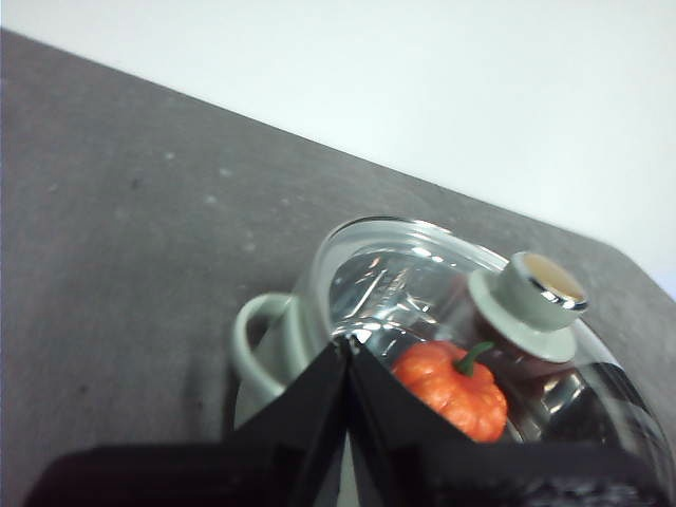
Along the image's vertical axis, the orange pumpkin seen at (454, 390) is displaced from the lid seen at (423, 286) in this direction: down.
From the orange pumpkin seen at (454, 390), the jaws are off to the left as seen in the photo.
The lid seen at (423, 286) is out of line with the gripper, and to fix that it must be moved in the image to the left.
